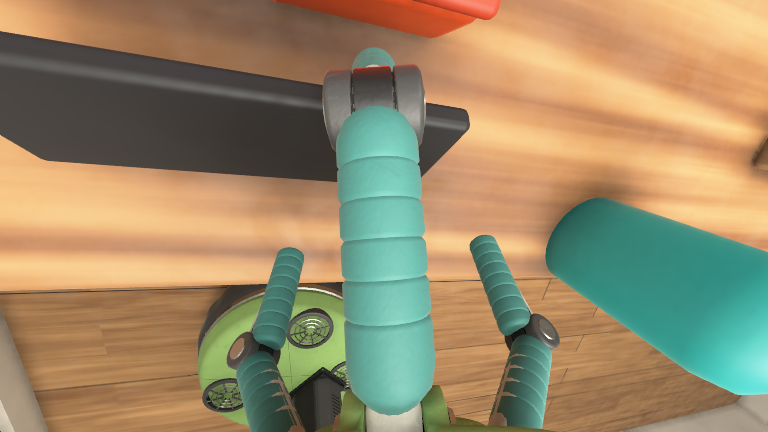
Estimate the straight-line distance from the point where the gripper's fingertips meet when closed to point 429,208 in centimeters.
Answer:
7.4

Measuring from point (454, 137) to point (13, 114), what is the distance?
142 millimetres

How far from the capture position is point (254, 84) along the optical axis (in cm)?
8.6

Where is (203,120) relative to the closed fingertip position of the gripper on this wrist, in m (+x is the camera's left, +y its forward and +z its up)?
(0.059, -0.038, 0.026)

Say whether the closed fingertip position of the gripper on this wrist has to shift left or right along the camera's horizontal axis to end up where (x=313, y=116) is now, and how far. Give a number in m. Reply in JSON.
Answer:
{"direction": "left", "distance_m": 0.023}

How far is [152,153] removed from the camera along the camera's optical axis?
11.2 cm

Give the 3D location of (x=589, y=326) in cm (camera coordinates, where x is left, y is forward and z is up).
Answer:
(-116.9, 163.9, -62.9)

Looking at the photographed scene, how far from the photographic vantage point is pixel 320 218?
182mm

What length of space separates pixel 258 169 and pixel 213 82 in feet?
0.165

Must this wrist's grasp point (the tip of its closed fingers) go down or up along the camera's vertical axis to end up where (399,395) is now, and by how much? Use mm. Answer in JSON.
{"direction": "down", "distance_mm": 29}

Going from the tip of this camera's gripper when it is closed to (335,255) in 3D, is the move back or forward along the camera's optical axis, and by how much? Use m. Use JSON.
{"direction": "forward", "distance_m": 0.062}

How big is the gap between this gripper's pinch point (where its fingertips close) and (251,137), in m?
0.060

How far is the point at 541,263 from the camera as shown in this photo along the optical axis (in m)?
0.249

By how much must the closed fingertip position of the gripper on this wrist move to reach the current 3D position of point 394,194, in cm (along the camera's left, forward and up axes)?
(-0.2, -9.1, -0.2)

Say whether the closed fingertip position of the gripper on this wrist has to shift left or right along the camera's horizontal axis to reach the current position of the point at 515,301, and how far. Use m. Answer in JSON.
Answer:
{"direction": "right", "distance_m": 0.054}

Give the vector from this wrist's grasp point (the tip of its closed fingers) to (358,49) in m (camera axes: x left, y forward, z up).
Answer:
(0.013, 0.020, 0.083)

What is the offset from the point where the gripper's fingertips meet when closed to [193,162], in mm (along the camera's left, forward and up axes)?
(79, -12, 18)

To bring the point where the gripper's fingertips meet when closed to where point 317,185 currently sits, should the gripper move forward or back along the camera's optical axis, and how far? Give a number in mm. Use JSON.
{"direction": "forward", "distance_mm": 41}

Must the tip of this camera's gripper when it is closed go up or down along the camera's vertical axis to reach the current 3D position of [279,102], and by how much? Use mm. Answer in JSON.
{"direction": "up", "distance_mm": 30}

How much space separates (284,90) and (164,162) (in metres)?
0.070
